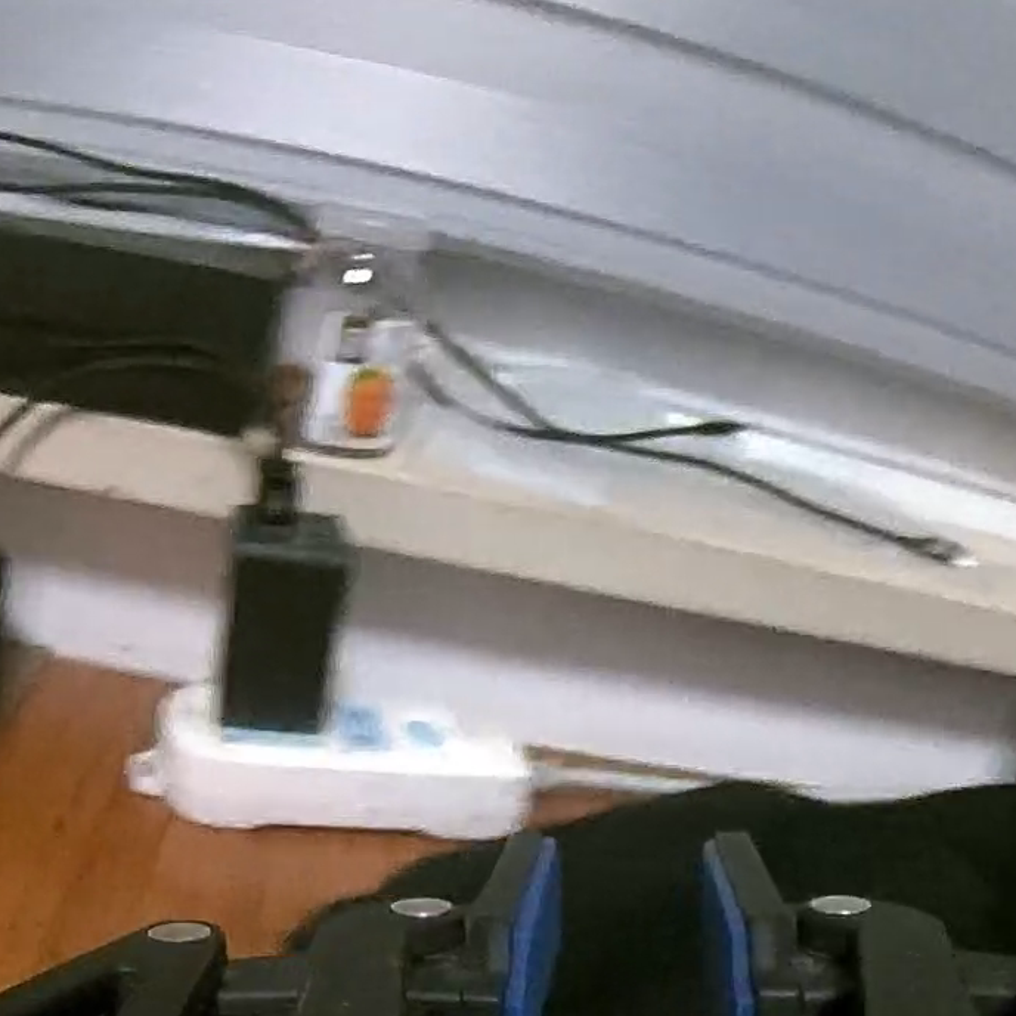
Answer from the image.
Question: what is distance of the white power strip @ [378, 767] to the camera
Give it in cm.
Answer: 36.2 cm

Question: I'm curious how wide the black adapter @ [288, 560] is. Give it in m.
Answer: 0.038 m

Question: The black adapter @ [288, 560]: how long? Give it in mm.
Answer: 83 mm

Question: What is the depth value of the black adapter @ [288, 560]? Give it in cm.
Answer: 33.3 cm

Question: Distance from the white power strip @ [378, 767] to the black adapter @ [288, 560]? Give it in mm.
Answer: 77 mm

